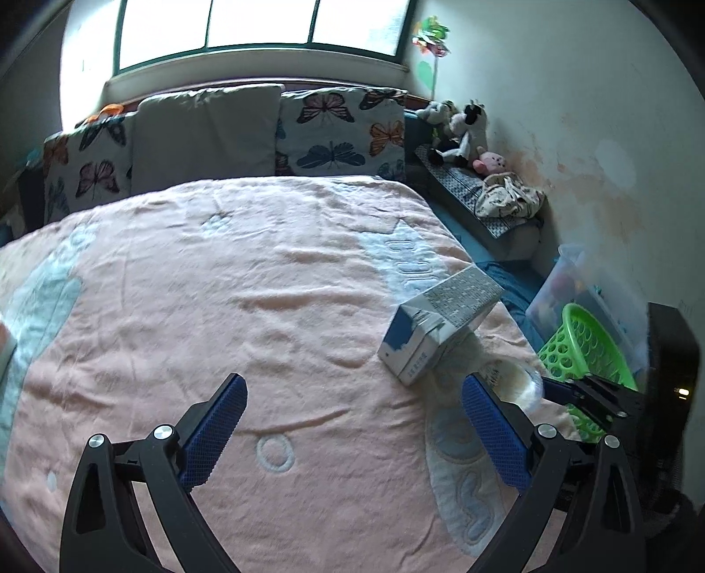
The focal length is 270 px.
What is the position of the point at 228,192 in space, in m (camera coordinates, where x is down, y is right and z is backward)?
(-0.163, -0.187, -0.362)

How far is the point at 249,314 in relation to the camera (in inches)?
9.08

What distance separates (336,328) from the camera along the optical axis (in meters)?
0.24

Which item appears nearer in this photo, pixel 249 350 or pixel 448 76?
pixel 249 350

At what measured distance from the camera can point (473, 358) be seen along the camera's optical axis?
24.0 centimetres

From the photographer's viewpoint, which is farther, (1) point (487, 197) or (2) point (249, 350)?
(1) point (487, 197)

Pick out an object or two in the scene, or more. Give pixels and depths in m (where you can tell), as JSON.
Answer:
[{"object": "clear storage bin", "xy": [568, 282]}, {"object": "carton", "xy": [436, 325], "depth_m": 0.175}, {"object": "cup", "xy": [511, 379], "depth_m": 0.183}]

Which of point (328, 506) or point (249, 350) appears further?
point (249, 350)

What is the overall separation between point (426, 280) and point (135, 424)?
32.2 centimetres

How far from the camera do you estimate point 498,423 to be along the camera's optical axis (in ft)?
0.25

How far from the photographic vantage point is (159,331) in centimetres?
19.8

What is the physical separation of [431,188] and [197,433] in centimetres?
134.5

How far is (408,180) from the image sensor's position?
1.22 m

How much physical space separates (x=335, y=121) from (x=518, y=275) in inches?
35.61

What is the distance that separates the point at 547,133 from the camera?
725 millimetres

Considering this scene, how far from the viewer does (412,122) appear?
106.9 centimetres

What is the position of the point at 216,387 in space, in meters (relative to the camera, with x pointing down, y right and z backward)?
(0.066, -0.102, -0.180)

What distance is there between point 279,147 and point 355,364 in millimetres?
947
